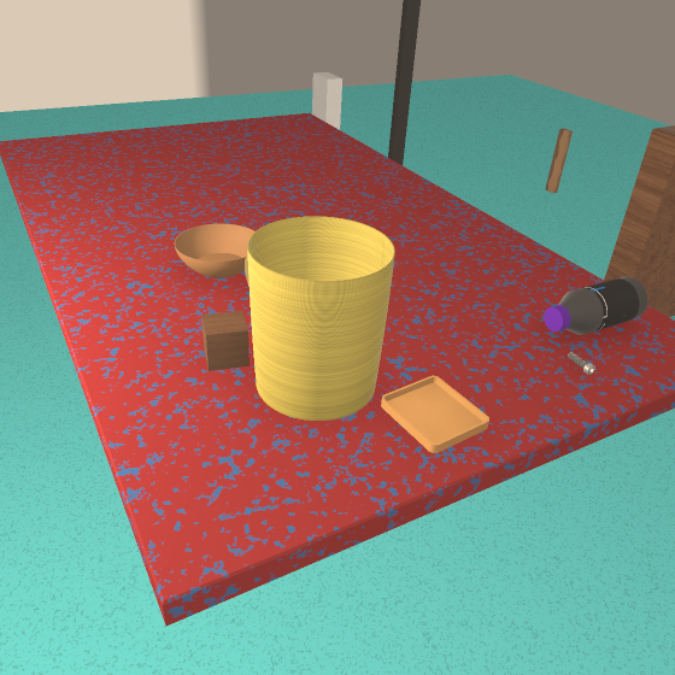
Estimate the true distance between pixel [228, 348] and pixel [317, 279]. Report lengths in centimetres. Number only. 12.1
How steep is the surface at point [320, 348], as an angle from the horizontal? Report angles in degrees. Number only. 88
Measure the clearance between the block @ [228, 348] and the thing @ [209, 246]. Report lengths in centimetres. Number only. 13.4
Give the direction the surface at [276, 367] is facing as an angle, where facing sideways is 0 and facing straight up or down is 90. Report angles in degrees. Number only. 2
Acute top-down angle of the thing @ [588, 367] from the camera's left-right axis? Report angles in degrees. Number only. 63
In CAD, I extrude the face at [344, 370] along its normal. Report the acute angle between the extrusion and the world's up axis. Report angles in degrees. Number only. 88
